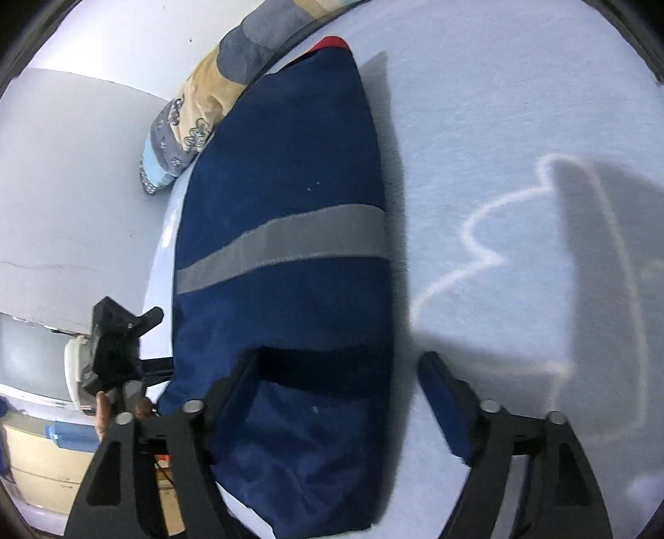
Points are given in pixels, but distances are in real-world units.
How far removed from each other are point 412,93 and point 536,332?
181 mm

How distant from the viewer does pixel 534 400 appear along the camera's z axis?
0.074 meters

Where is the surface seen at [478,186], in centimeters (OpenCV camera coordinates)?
(7.5, -4.4, 11.5)

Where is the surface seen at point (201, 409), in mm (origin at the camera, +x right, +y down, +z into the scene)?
(-46, 47, 73)

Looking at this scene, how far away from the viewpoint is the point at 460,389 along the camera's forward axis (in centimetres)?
8.0

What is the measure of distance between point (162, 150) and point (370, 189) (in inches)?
30.46

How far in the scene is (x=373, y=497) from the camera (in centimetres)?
10.2

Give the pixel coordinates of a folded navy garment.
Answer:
(289, 258)

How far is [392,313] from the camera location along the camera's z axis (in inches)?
5.12

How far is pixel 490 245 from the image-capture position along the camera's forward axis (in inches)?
4.16

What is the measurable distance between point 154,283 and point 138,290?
0.468ft

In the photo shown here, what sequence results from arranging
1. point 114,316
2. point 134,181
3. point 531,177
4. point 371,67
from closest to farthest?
point 531,177
point 371,67
point 114,316
point 134,181

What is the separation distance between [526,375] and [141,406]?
35.9 centimetres

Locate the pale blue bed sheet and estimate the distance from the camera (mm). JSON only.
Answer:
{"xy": [500, 123], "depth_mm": 111}

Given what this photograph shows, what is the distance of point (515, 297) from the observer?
0.306ft

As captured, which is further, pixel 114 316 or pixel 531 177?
pixel 114 316

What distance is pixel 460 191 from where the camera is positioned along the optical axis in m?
0.122

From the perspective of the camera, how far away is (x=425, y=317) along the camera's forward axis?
120 mm

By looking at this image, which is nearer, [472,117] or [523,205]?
[523,205]
